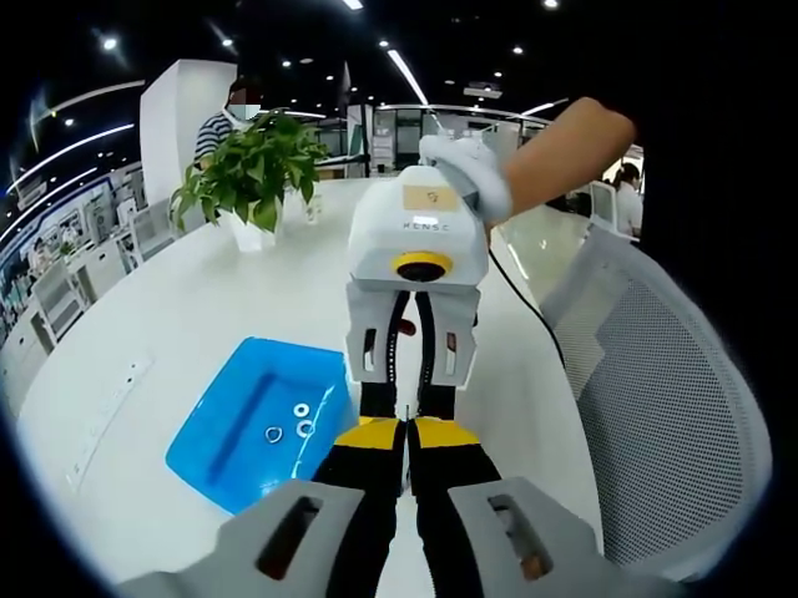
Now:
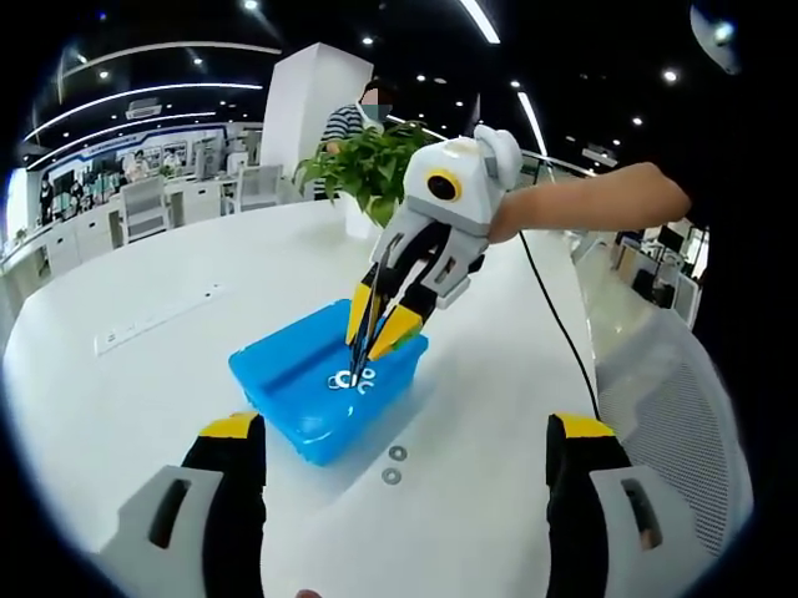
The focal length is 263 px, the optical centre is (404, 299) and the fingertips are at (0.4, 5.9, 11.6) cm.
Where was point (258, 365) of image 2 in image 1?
[196, 448]
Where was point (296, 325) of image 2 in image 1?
[217, 382]
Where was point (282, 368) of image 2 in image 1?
[220, 437]
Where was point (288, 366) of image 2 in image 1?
[226, 432]
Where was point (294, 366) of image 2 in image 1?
[229, 431]
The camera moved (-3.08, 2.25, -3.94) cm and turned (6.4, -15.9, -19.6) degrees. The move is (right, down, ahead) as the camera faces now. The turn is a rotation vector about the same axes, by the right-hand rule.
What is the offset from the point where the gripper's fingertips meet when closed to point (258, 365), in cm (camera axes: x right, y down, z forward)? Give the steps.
Same point in image 1: (196, 448)
Lens distortion: too large to triangulate
Depth by eye ≈ 22.5 cm
Right of the camera ≈ -14.3 cm
Down from the camera ≈ 6.5 cm
Offset = (right, down, depth) - fingertips = (-14.3, 6.5, 22.5) - (0.4, 5.9, 11.6) = (-14.7, 0.6, 10.9) cm
Is that point where the fingertips would close? no
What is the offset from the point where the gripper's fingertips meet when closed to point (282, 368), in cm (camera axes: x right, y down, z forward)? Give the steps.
Same point in image 1: (220, 437)
Lens distortion: too large to triangulate
Depth by eye ≈ 25.3 cm
Right of the camera ≈ -13.0 cm
Down from the camera ≈ 7.3 cm
Offset = (right, down, depth) - fingertips = (-13.0, 7.3, 25.3) - (0.4, 5.9, 11.6) = (-13.4, 1.4, 13.7) cm
Is that point where the fingertips would close? no
